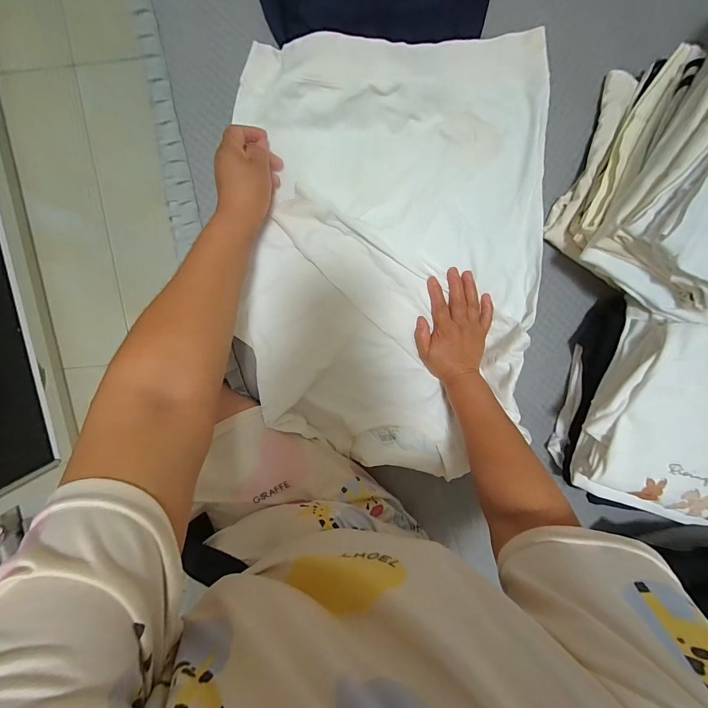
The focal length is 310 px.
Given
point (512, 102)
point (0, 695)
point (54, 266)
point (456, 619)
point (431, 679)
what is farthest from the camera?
point (54, 266)

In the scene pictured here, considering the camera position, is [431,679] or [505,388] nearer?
[431,679]

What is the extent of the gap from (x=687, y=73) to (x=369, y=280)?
431 mm

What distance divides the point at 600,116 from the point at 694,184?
18.0 cm

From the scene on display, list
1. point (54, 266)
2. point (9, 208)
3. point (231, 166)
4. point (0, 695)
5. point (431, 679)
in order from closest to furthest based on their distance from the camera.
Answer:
1. point (0, 695)
2. point (431, 679)
3. point (231, 166)
4. point (9, 208)
5. point (54, 266)

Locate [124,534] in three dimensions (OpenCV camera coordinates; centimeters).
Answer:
(-13.3, 10.5, 17.8)

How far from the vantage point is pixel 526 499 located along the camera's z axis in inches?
12.78

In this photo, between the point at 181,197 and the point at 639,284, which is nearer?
the point at 639,284

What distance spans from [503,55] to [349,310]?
0.355m

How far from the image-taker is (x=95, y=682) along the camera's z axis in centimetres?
14.3

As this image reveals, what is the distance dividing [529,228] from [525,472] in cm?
31.8

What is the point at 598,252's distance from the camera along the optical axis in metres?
0.362

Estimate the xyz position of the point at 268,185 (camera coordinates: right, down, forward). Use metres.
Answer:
(-0.101, -0.198, 0.361)

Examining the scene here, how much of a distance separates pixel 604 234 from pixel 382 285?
26.2 cm

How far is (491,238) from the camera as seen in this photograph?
42.8 centimetres

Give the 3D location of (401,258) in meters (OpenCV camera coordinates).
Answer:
(0.066, -0.133, 0.427)

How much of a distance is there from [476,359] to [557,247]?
7.32 inches

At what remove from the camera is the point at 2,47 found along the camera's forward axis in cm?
79.7

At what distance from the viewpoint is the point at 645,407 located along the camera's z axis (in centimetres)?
36.6

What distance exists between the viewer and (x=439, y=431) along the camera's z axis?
18.68 inches

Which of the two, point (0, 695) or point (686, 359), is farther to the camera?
point (686, 359)

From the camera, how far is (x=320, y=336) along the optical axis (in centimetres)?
43.8

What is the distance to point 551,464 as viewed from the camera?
1.569ft
